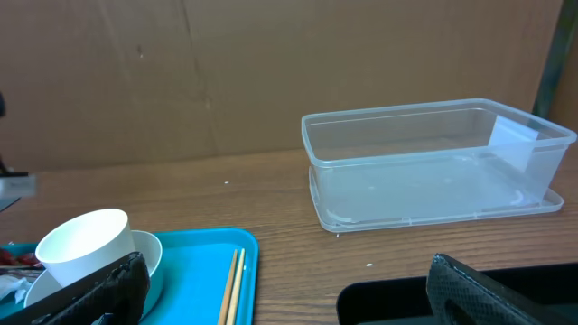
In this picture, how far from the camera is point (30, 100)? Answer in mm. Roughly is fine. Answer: 596 mm
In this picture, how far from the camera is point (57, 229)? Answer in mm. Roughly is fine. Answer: 285 mm
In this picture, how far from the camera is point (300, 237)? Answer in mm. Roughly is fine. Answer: 382 mm
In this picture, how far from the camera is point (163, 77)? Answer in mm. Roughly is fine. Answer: 573 mm
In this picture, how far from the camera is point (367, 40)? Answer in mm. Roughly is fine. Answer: 543 mm
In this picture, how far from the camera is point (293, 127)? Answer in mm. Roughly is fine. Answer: 623 mm
